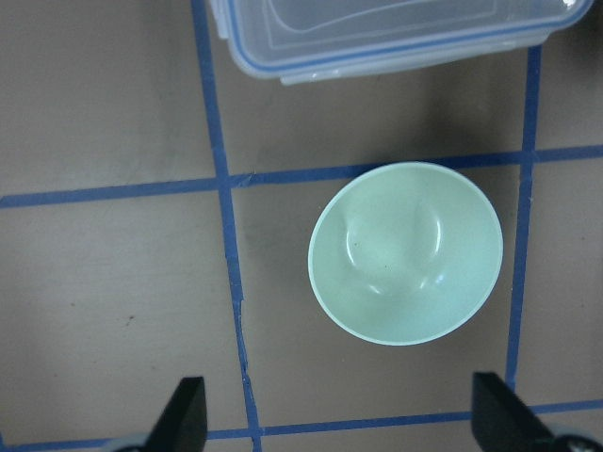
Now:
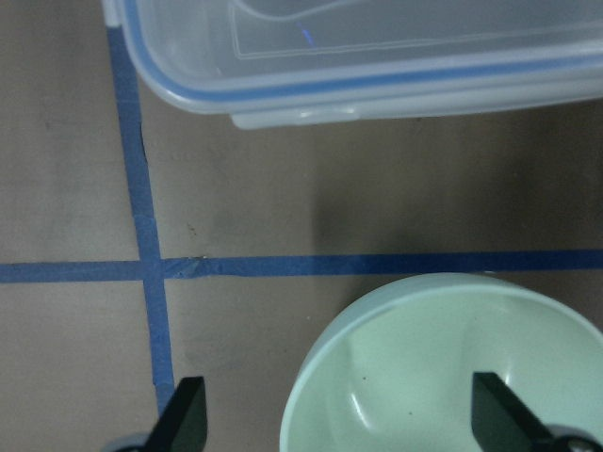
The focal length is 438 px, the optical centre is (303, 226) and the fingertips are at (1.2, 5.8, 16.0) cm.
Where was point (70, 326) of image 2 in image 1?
[174, 222]
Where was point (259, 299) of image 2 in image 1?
[289, 198]
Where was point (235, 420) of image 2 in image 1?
[277, 279]
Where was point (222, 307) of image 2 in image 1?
[267, 204]
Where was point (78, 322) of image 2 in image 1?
[179, 219]
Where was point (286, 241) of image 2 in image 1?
[304, 159]
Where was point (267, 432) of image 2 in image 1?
[298, 286]
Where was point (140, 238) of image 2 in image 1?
[216, 163]
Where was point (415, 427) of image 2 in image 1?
[390, 274]
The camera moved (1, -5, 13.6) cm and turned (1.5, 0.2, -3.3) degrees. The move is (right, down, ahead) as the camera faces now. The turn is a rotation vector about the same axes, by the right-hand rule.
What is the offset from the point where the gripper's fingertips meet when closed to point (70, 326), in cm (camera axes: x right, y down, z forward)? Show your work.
Same point in image 1: (174, 222)
Lens distortion: small
With the camera's turn undone = (174, 222) rotated by (-1.5, -0.2, 3.3) degrees = (172, 226)
Parallax in x = 172 - 70 = 102 px
Pixels from centre = 172 - 303 = -131 px
Depth = (focal length * move right - pixels from centre * move ahead) / parallax = (438 * 1 - (-131) * 13.6) / 102 = (438 - (-1781.6)) / 102 = 2219.6 / 102 = 21.8 cm
Right of the camera = (x - centre x) * depth / focal length = (70 - 303) * 21.8 / 438 = -11.6 cm
Down from the camera = (y - centre y) * depth / focal length = (326 - 226) * 21.8 / 438 = 5.0 cm
Offset = (right, down, depth) - fingertips = (-11.6, 5.0, 21.8) - (1.2, 5.8, 16.0) = (-12.8, -0.8, 5.8) cm
Between the fingers? no
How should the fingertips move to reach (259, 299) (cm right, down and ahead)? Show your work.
Same point in image 1: (289, 198)
Lens distortion: small
With the camera's turn undone = (289, 198) rotated by (-1.5, -0.2, 3.3) degrees = (289, 209)
Parallax in y = 209 - 299 = -90 px
Pixels from centre = 209 - 226 = -17 px
Depth = (focal length * move down - pixels from centre * move ahead) / parallax = (438 * (-5) - (-17) * 13.6) / (-90) = (-2190 - (-231.2)) / (-90) = -1958.8 / (-90) = 21.8 cm
Right of the camera = (x - centre x) * depth / focal length = (259 - 303) * 21.8 / 438 = -2.2 cm
Down from the camera = (y - centre y) * depth / focal length = (299 - 226) * 21.8 / 438 = 3.6 cm
Offset = (right, down, depth) - fingertips = (-2.2, 3.6, 21.8) - (1.2, 5.8, 16.0) = (-3.4, -2.2, 5.8) cm
Between the fingers? no
